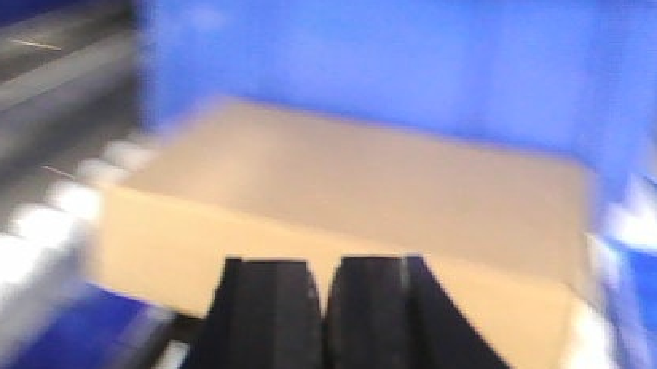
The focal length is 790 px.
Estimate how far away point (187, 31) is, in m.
0.524
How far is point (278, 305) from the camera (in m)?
0.100
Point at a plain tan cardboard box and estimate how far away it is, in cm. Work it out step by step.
Pixel: (257, 181)
Edges: (128, 180), (582, 283)
Span in the image = √((582 - 128)² + (283 - 180)²) = 466 px
Physical span ≈ 20.8 cm
Depth = focal length · physical span / span in the image = 790 · 20.8 / 466 = 35.3 cm
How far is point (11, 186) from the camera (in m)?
0.498
